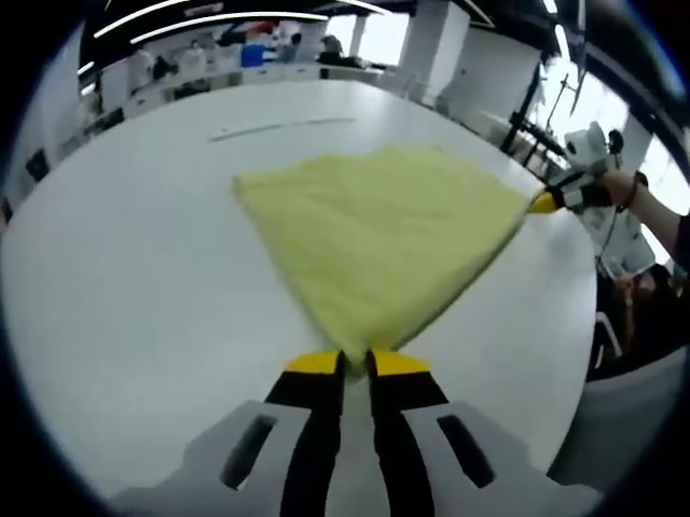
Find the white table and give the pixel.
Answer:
[129,291]

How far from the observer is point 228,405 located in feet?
0.299

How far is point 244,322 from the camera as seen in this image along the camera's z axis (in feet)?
0.414

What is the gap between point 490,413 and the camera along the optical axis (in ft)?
0.351

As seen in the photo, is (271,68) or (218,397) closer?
(218,397)

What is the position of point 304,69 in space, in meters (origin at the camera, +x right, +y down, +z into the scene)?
(-0.490, -1.836, 1.693)

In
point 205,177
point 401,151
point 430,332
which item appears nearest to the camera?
point 430,332

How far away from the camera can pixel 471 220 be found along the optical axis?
0.237 m

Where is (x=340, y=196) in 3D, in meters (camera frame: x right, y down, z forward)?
(-0.013, -0.056, 0.217)

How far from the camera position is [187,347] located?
0.105 metres

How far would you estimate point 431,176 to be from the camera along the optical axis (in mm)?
286

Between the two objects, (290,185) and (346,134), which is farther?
(346,134)

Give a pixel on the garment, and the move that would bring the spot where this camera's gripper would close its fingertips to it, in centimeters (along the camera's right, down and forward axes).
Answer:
(380, 232), offset (2.5, -6.9, 6.9)

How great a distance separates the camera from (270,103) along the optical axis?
1.431 feet

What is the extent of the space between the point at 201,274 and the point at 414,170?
27.3 centimetres

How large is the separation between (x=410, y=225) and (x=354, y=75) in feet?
10.003

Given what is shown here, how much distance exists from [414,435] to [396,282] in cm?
11.6

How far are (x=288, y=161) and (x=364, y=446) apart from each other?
0.287 m

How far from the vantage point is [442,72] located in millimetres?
2949
